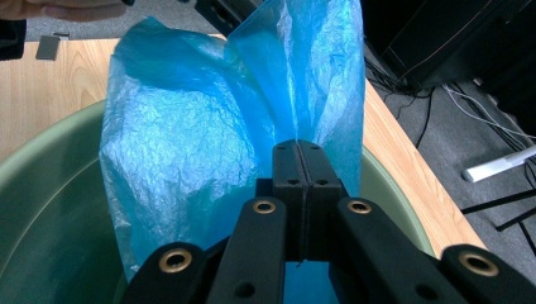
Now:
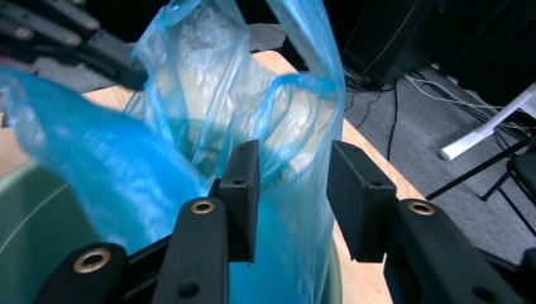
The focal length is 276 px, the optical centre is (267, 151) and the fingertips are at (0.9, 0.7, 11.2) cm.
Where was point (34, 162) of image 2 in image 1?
[97, 111]
